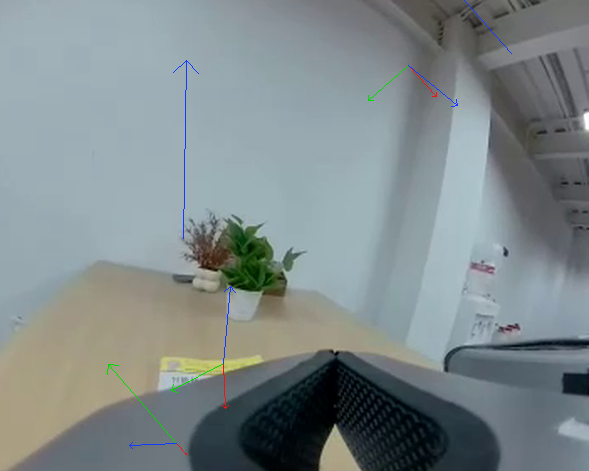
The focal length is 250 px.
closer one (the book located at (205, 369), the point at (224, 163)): book located at (205, 369)
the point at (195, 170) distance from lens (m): 1.0
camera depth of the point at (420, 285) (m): 1.3
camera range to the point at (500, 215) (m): 2.2
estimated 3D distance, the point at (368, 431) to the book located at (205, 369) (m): 0.4
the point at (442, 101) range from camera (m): 1.4
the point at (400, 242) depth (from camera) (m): 1.5
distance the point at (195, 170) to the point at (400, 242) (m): 1.2
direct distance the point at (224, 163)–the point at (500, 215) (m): 2.8
